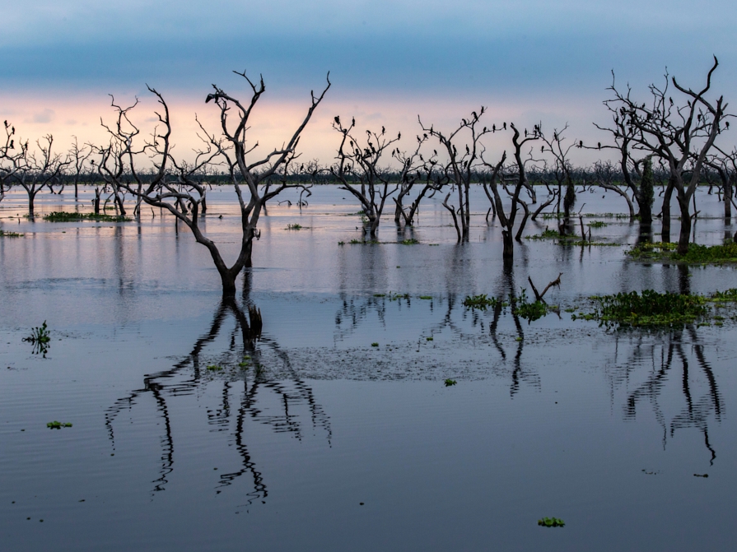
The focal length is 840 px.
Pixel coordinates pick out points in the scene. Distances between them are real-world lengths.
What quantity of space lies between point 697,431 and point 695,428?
0.11 metres

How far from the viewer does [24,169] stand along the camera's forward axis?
6741cm

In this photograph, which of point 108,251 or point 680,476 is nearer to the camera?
point 680,476

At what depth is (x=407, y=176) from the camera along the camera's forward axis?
183 ft

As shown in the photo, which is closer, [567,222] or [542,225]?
[567,222]

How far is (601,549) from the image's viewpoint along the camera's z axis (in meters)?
7.00

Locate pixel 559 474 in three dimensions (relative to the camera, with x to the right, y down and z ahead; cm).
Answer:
(194, 202, 856)

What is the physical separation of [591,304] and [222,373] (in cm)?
1005

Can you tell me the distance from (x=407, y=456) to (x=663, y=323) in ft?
30.1

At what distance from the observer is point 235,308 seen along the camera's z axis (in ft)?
65.8

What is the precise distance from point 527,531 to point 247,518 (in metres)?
2.48

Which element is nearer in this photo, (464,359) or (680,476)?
(680,476)

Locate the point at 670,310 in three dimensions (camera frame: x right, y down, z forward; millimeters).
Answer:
(6176, 707, 17202)

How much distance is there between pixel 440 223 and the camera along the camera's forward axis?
206ft

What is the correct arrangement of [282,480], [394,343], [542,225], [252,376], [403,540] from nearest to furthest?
[403,540]
[282,480]
[252,376]
[394,343]
[542,225]

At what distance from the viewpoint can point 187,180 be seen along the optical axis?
84.5 ft

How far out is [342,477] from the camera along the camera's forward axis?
852 cm

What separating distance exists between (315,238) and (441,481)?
36.8 metres

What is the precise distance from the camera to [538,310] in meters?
18.3

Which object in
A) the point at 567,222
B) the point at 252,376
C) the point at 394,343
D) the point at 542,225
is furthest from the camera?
the point at 542,225

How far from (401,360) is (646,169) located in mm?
44067

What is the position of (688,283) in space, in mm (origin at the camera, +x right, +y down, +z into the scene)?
(8881, 205, 23337)

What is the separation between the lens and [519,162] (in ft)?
99.2
